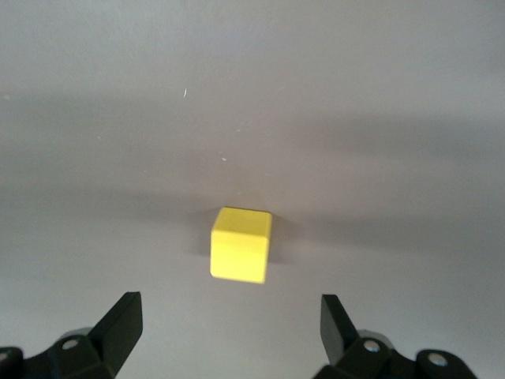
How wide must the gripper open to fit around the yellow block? About 0.049 m
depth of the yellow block About 0.262 m
